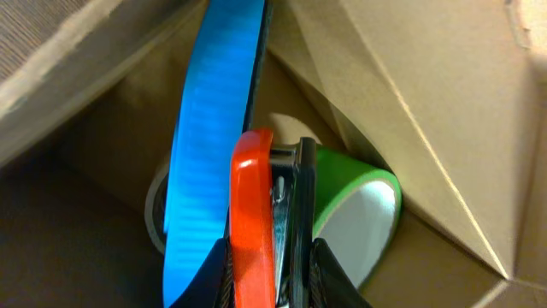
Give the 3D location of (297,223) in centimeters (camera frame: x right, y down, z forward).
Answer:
(0.6, 1.9, 7.6)

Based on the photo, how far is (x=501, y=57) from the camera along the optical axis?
0.467ft

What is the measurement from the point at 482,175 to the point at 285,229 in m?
0.103

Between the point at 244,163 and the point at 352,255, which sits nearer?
the point at 244,163

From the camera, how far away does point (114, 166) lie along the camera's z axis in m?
0.163

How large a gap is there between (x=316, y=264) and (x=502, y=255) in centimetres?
11.0

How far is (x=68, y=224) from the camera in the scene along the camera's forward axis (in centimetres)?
13.6

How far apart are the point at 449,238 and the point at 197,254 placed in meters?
0.130

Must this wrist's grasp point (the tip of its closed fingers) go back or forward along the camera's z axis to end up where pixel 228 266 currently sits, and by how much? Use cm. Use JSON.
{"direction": "back", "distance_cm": 2.0}

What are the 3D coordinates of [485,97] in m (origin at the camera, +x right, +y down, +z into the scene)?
(0.099, -0.027, 0.129)

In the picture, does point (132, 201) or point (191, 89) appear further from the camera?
point (132, 201)

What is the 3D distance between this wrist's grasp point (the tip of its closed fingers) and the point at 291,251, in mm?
21

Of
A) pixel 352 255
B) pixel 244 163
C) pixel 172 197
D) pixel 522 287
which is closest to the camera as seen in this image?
pixel 244 163

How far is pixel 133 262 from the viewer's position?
147mm

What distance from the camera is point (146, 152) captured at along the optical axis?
0.165 m

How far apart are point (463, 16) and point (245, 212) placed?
0.128 meters

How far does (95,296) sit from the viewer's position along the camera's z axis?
11.9 centimetres

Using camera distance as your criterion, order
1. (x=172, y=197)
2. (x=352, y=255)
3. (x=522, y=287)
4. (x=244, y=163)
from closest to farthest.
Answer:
(x=244, y=163) < (x=172, y=197) < (x=522, y=287) < (x=352, y=255)

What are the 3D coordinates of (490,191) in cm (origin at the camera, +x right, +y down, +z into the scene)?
(10.0, 1.7, 12.7)

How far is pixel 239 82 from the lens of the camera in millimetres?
91

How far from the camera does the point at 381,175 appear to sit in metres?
0.140

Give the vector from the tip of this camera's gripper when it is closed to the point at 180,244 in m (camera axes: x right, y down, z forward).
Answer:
(-0.032, -0.003, 0.001)

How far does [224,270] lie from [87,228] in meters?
0.111

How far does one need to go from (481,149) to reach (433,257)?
6.3 cm

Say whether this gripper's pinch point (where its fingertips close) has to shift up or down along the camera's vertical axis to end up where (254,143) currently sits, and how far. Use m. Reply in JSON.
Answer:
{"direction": "up", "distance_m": 0.037}

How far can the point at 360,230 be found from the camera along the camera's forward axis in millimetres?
159

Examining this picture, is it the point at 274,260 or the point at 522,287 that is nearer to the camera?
the point at 274,260
